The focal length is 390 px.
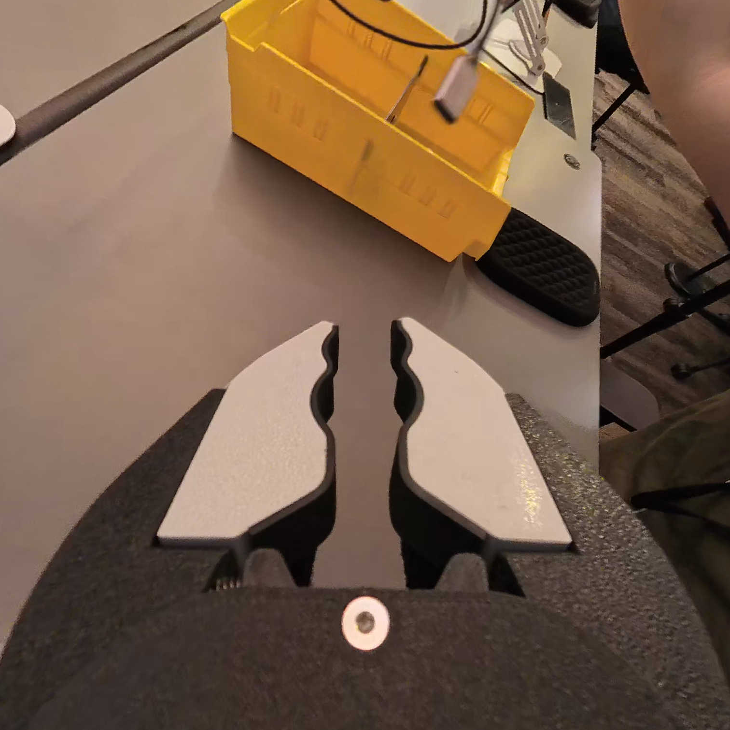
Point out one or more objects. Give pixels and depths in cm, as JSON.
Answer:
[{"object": "yellow bin", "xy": [358, 147], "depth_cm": 34.6}, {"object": "grey plug", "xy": [456, 88], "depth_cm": 37.2}, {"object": "grey table", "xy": [107, 263], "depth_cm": 29.2}]

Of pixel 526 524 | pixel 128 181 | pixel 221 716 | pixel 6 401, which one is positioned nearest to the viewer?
pixel 221 716

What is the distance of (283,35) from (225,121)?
0.364ft

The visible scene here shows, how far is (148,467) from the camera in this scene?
0.248 feet

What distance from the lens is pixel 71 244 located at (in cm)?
28.8

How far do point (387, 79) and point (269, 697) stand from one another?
22.66 inches

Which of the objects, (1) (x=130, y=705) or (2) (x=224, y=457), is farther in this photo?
(2) (x=224, y=457)

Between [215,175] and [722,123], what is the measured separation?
44.6cm

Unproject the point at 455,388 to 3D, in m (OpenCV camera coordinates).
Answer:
(0.023, 0.005, 0.096)

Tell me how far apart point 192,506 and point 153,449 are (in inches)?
0.71

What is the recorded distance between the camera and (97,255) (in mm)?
292

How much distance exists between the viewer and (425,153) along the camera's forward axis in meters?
0.325

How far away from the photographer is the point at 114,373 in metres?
0.266

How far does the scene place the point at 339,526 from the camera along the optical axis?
0.281 m

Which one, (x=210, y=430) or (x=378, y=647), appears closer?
(x=378, y=647)

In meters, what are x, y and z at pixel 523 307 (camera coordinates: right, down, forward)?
(0.185, -0.068, 0.445)

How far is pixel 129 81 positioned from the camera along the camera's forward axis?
14.43 inches

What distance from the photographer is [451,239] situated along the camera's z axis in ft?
1.301
